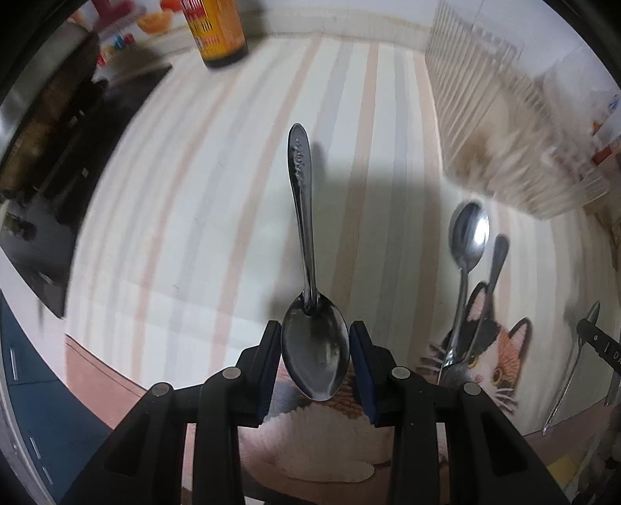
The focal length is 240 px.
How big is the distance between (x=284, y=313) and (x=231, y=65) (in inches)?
12.20

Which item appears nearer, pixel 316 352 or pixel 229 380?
pixel 229 380

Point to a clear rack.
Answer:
(506, 125)

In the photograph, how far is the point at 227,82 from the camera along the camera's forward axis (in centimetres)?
22.6

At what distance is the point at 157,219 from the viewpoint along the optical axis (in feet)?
0.611

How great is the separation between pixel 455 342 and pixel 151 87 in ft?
1.587

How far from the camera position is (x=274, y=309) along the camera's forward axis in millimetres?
164

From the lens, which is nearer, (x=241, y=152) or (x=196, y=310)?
(x=196, y=310)

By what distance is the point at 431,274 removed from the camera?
165 mm

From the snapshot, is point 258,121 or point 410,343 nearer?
point 410,343

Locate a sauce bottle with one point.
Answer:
[216, 28]

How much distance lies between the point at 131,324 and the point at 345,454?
0.684 feet

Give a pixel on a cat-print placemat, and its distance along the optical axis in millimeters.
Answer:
(486, 350), 146 millimeters

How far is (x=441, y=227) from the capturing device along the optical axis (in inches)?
6.81

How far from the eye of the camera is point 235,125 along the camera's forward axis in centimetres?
20.6

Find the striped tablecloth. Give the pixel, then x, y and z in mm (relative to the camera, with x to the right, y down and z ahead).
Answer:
[186, 217], at (-105, -31, 185)

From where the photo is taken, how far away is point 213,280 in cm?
17.1

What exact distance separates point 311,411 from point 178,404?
4.42 inches

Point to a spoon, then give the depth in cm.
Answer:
[313,311], 11.9 cm

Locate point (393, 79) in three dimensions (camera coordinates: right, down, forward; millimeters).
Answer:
(96, -204, 218)

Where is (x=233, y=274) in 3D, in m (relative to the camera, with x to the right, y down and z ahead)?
(-0.057, 0.016, 0.171)

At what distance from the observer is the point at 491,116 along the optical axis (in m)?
0.101
